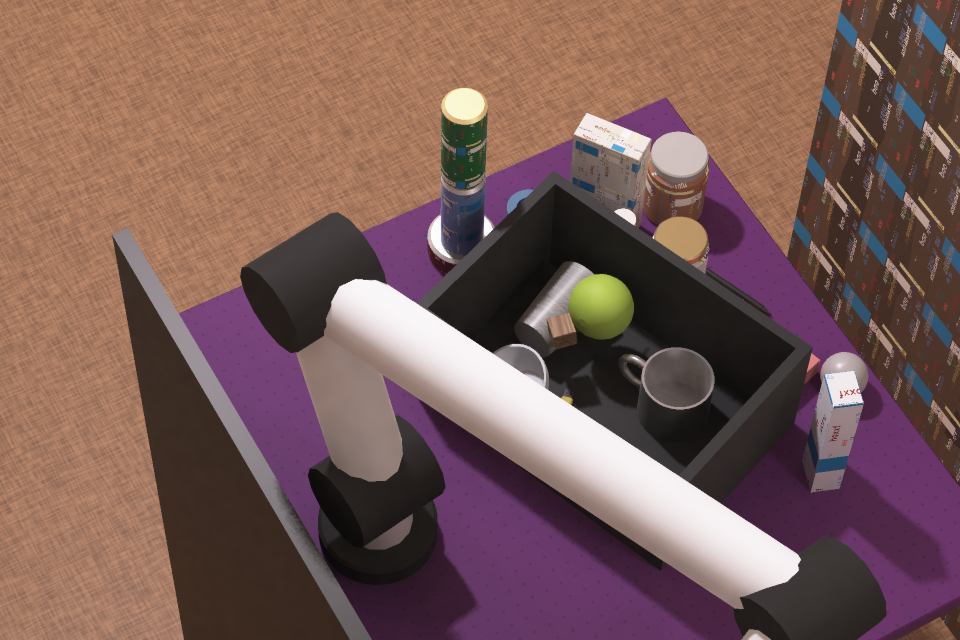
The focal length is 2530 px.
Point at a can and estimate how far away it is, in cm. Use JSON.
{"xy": [463, 138], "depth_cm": 290.3}
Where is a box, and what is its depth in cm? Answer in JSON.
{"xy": [832, 431], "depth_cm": 285.5}
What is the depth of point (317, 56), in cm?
447.5
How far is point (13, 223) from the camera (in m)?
4.267
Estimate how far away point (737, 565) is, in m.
2.534
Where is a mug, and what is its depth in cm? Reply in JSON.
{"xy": [672, 392], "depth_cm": 303.5}
